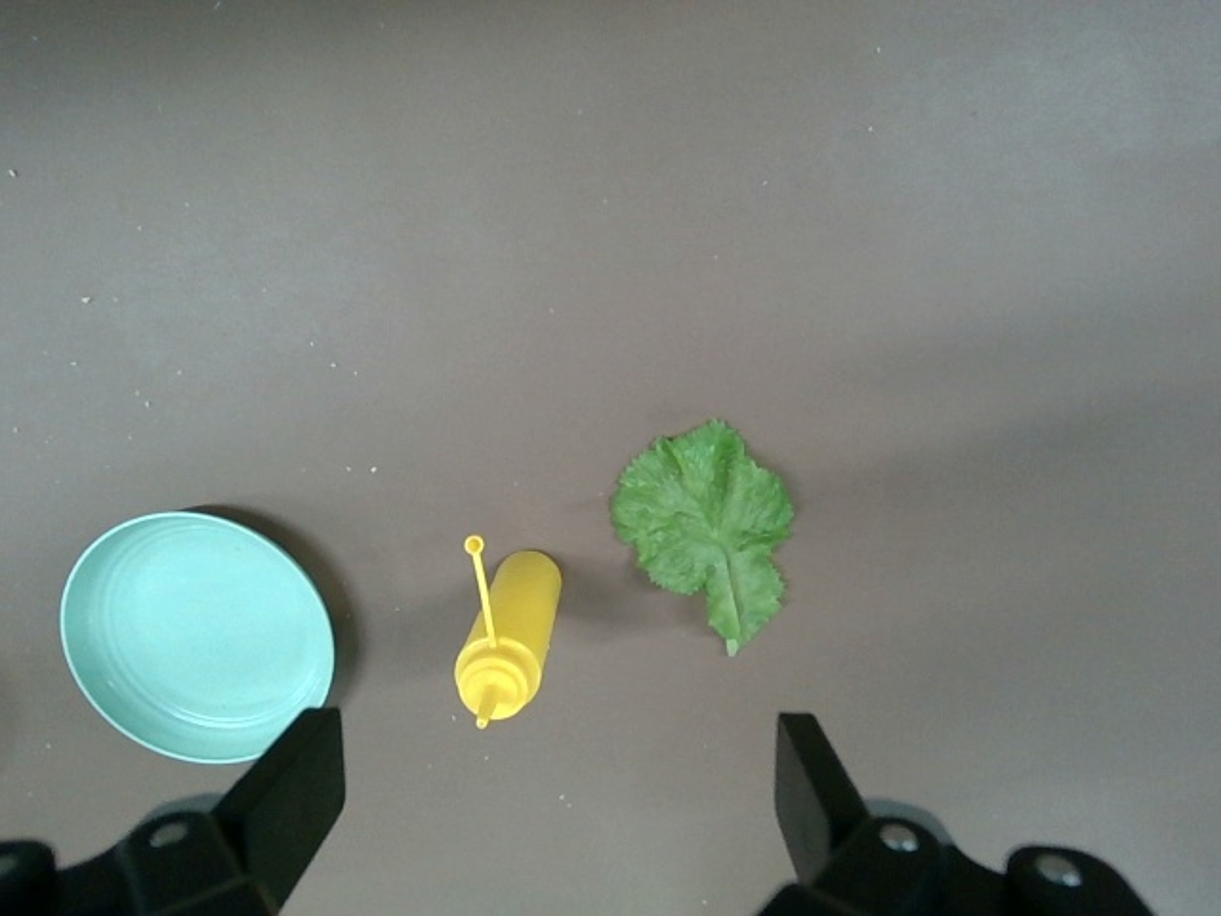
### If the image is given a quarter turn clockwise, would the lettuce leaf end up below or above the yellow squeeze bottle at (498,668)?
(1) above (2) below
(2) below

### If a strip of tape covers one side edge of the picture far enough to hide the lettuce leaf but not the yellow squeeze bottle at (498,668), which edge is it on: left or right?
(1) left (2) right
(2) right

